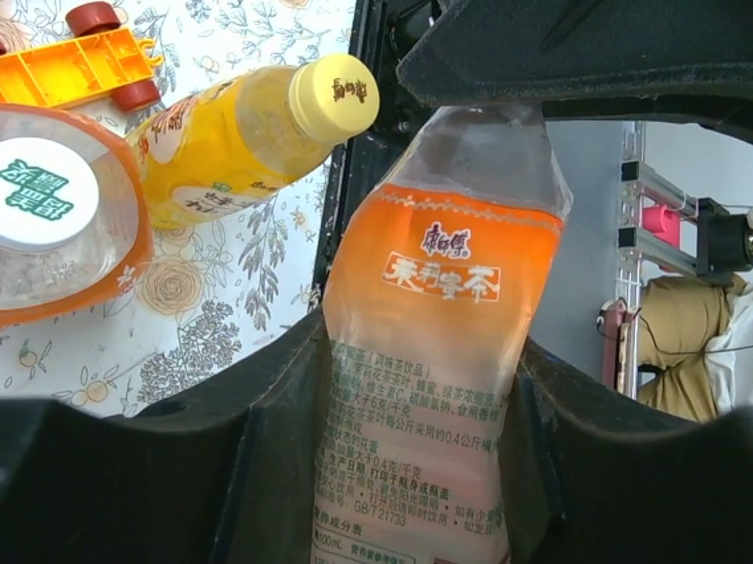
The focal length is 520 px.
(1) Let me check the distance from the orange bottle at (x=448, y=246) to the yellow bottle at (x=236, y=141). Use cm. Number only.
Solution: 13.6
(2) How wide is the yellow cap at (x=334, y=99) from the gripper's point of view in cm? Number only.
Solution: 3.3
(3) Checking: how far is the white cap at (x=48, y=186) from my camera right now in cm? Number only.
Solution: 13.8
